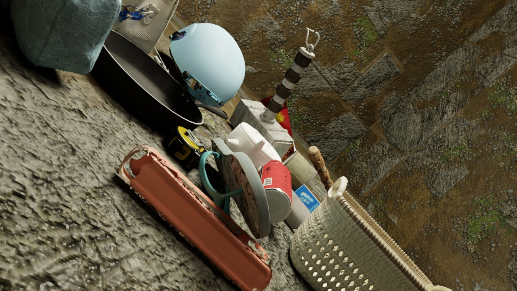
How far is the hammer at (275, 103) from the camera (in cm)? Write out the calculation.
Opposite edges: (319, 34), (258, 132)
True size across the view ≈ 28.2 cm
Size in pixels = √((319 − 258)² + (132 − 34)²) = 115 px
Focal length ≈ 370 px
Depth = focal length × true size ÷ size in pixels = 370 × 28.2 ÷ 115 = 90.7 cm
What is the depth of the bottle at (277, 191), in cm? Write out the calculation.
Opposite edges: (271, 160), (284, 219)
True size across the view ≈ 10.7 cm
Size in pixels = √((284 − 271)² + (219 − 160)²) = 60 px
Depth = focal length × true size ÷ size in pixels = 370 × 10.7 ÷ 60 = 66.0 cm
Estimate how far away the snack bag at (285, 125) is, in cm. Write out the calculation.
Opposite edges: (270, 96), (291, 154)
True size across the view ≈ 17.1 cm
Size in pixels = √((291 − 270)² + (154 − 96)²) = 62 px
Depth = focal length × true size ÷ size in pixels = 370 × 17.1 ÷ 62 = 102.0 cm
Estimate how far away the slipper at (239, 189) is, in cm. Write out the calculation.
Opposite edges: (211, 141), (270, 230)
True size across the view ≈ 13.4 cm
Size in pixels = √((270 − 211)² + (230 − 141)²) = 107 px
Depth = focal length × true size ÷ size in pixels = 370 × 13.4 ÷ 107 = 46.3 cm
